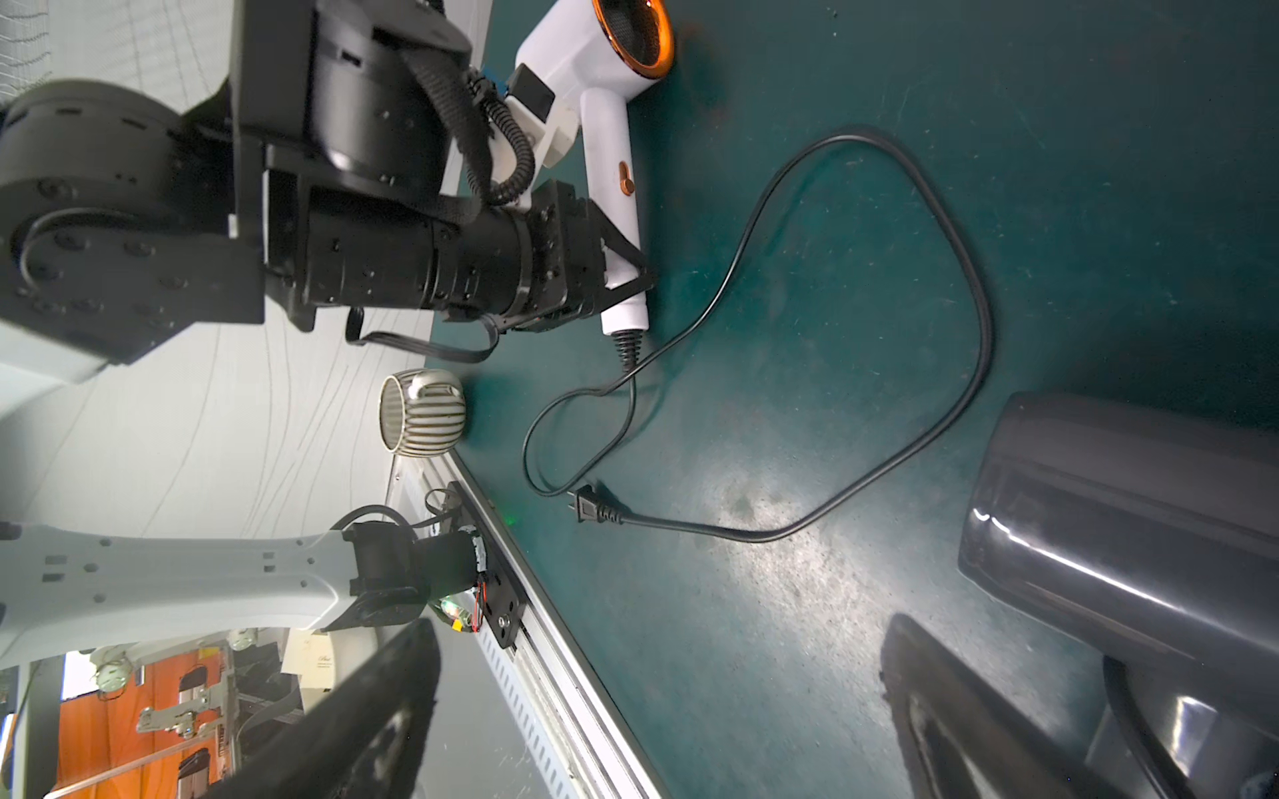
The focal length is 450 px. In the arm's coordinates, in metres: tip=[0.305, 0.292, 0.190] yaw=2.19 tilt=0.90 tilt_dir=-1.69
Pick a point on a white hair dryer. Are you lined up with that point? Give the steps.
White hair dryer: pixel (597, 51)
Spot straight below the gripper: (901, 525)
Gap right in the image ~ -0.147 m
Gap up in the image ~ 0.271 m
Image right, in the arm's axes = (cos(yaw), sin(yaw)) = (cos(2.19), sin(2.19)) = (-0.580, 0.814)
Image up, in the arm's axes = (-sin(yaw), cos(yaw)) = (-0.814, -0.580)
Move = gap right * image right + gap up * image up = -0.147 * (-0.580, 0.814) + 0.271 * (-0.814, -0.580) = (-0.135, -0.277) m
Target = tip + move = (0.305, 0.292) + (-0.135, -0.277) = (0.170, 0.015) m
Length of the move = sqrt((-0.135)**2 + (-0.277)**2) = 0.308 m
Lined up (within 0.02 m)? 0.308 >= 0.02, so no
